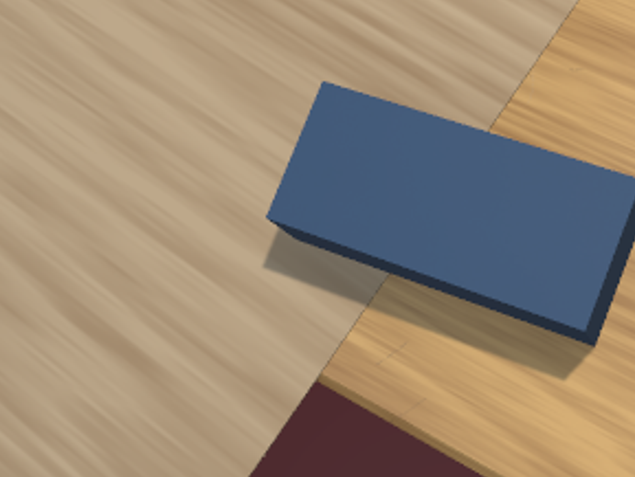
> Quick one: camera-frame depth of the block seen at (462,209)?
23.0 centimeters
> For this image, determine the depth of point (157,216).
27.2 centimeters
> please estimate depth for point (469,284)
22.6 centimeters
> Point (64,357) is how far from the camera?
27.1 centimeters
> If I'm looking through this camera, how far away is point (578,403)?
23.3 centimeters
